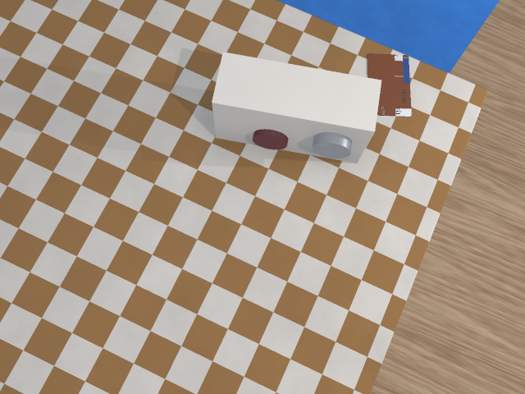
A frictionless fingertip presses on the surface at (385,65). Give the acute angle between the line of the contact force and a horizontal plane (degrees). 90 deg
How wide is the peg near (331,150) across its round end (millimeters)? 43 mm
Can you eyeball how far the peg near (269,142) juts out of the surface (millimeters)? 7 mm
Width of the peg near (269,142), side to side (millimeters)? 41 mm
